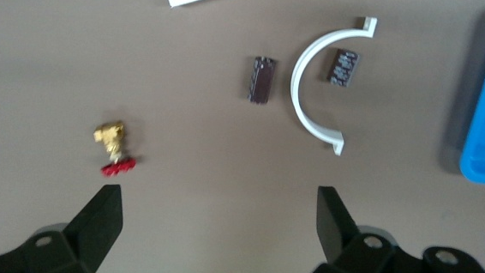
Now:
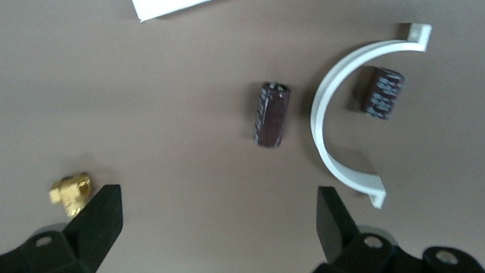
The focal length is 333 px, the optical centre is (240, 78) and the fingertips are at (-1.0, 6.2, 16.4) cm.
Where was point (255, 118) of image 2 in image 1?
[249, 82]
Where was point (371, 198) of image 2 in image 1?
[334, 148]
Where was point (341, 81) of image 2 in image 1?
[312, 56]
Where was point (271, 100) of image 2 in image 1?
[261, 69]
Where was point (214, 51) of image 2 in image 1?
[221, 32]
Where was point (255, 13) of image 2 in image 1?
[252, 5]
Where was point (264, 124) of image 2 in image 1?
[255, 86]
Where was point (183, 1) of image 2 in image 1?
out of view
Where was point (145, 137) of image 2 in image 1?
[167, 95]
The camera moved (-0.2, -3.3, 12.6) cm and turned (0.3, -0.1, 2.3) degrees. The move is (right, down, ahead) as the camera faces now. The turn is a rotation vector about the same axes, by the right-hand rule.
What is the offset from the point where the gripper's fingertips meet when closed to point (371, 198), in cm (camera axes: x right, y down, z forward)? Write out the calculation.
Match in image 1: (334, 148)
Lens distortion: small
Without the rotation = (334, 148) rotated by (-0.3, 0.1, -2.3) degrees = (338, 146)
Disparity in y = 146 - 198 = -52 px
Pixels from centre = 146 - 78 = 68 px
Depth = (focal length * move down - pixels from centre * move ahead) / disparity = (333 * (-3.3) - 68 * 12.6) / (-52) = (-1098.9 - 856.8) / (-52) = -1955.7 / (-52) = 37.6 cm
Right of the camera: about 15.0 cm
Down from the camera: about 13.7 cm
Offset = (right, down, depth) - fingertips = (15.0, 13.7, 37.6) - (-1.0, 6.2, 16.4) = (16.0, 7.5, 21.2) cm
Between the fingers? no
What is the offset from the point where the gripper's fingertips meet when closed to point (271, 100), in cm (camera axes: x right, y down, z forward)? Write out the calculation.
Match in image 1: (261, 69)
Lens distortion: small
Without the rotation = (261, 69) rotated by (-0.3, 0.1, -2.3) degrees = (261, 70)
Disparity in y = 70 - 100 = -30 px
Pixels from centre = 70 - 78 = -8 px
Depth = (focal length * move down - pixels from centre * move ahead) / disparity = (333 * (-3.3) - (-8) * 12.6) / (-30) = (-1098.9 - (-100.8)) / (-30) = -998.1 / (-30) = 33.3 cm
Right of the camera = (x - centre x) * depth / focal length = (271 - 240) * 33.3 / 333 = 3.1 cm
Down from the camera = (y - centre y) * depth / focal length = (100 - 78) * 33.3 / 333 = 2.2 cm
Offset = (right, down, depth) - fingertips = (3.1, 2.2, 33.3) - (-1.0, 6.2, 16.4) = (4.1, -4.0, 16.9) cm
Between the fingers? no
